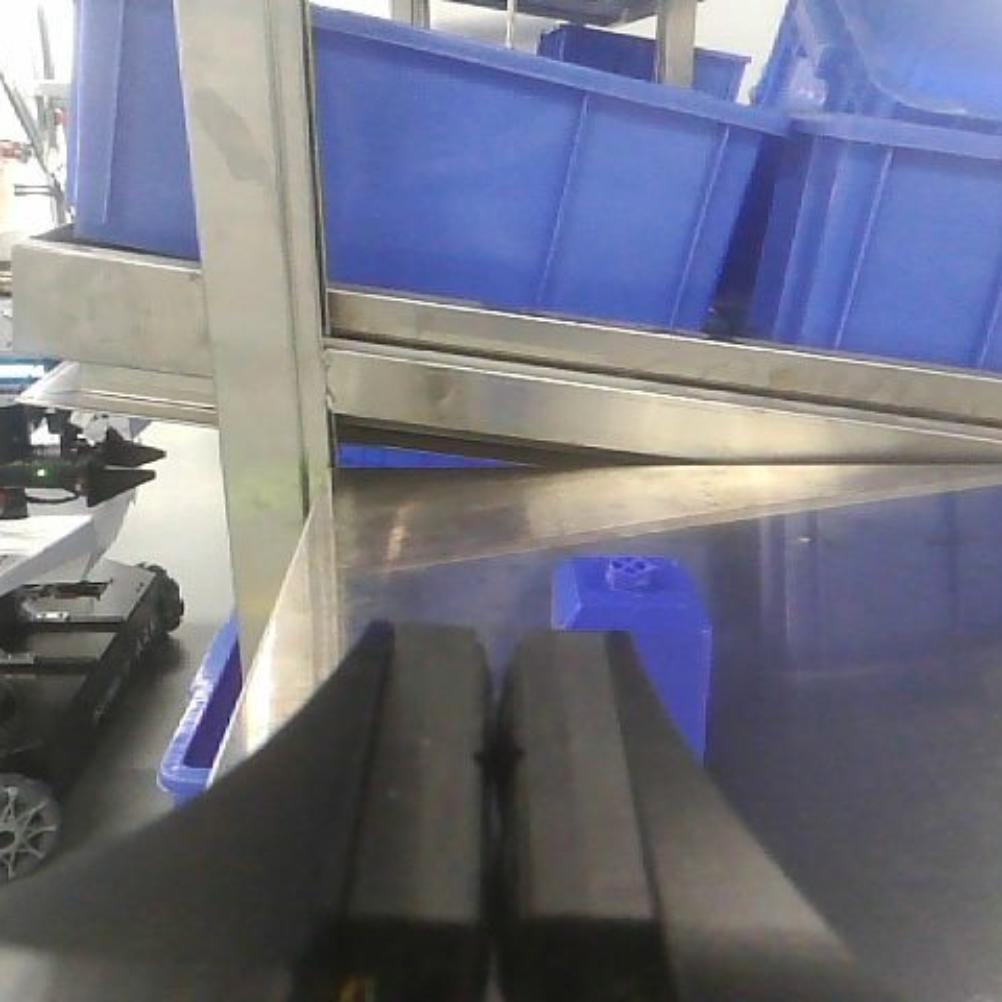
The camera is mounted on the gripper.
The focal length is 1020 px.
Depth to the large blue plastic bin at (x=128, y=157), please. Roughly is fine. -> 66 centimeters
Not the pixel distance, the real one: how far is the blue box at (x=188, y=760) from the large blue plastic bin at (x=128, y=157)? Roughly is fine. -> 50 centimeters
